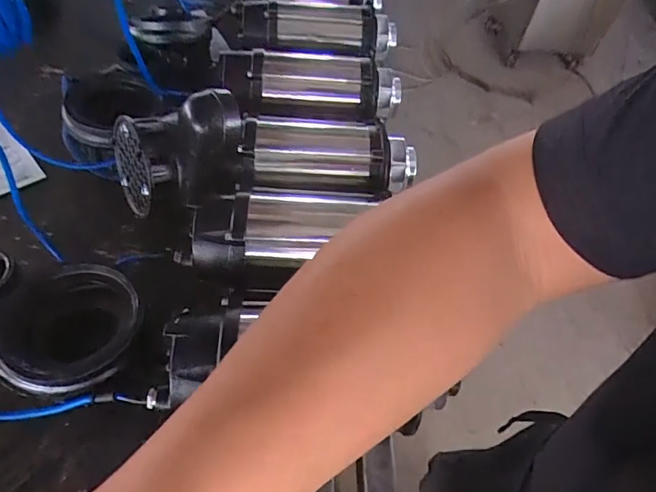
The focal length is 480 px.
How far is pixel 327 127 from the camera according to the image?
707 mm

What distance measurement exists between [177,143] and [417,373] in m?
0.47

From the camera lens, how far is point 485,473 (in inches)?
25.36

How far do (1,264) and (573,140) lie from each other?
0.57m

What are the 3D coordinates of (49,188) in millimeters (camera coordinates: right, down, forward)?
(-405, -83, 695)

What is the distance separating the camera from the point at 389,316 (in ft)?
0.64

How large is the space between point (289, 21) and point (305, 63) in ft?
0.55

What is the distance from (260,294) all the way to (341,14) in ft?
1.98

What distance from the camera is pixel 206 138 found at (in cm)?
57.4

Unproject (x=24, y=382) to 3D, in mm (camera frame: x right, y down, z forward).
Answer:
(-299, 134, 471)

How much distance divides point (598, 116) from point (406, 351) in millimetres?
143

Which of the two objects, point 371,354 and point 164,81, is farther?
point 164,81

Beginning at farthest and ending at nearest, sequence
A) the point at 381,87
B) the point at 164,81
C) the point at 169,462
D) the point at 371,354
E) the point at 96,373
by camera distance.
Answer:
1. the point at 164,81
2. the point at 381,87
3. the point at 96,373
4. the point at 371,354
5. the point at 169,462

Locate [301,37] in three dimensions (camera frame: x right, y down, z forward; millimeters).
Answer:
(-52, -404, 929)

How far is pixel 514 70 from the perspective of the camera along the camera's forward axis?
2474 millimetres

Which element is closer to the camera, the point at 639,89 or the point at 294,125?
the point at 639,89

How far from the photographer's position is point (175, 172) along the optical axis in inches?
24.68

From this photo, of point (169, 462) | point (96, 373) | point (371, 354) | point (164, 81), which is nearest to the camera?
point (169, 462)

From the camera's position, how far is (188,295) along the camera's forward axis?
61.7cm

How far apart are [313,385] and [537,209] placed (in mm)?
135

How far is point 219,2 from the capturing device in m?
1.19

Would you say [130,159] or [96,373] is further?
[130,159]

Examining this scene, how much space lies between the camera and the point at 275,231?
596 millimetres
